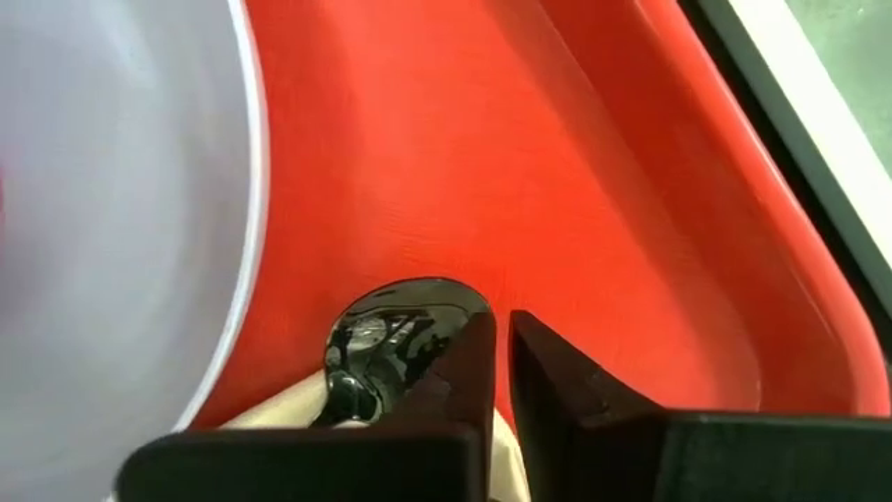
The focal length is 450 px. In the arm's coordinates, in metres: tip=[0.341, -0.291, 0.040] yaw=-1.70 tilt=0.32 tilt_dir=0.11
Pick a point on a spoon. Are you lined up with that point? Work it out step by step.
Spoon: pixel (395, 329)
Spot straight below the gripper: (494, 305)
Error right in the image ≈ -0.028 m
Error up in the image ≈ -0.004 m
Image right, in the arm's axes = (cos(yaw), sin(yaw)) = (cos(-1.70), sin(-1.70)) = (-0.129, -0.992)
Image up, in the arm's axes = (-sin(yaw), cos(yaw)) = (0.992, -0.129)
Move = error right · image right + error up · image up = -0.028 · (-0.129, -0.992) + (-0.004) · (0.992, -0.129) = (0.000, 0.028) m
Goal = tip + move = (0.341, -0.291) + (0.000, 0.028) = (0.341, -0.263) m
Length of the move = √(0.000² + 0.028²) = 0.028 m
Lined up (within 0.02 m)? 0.028 ≥ 0.02, so no
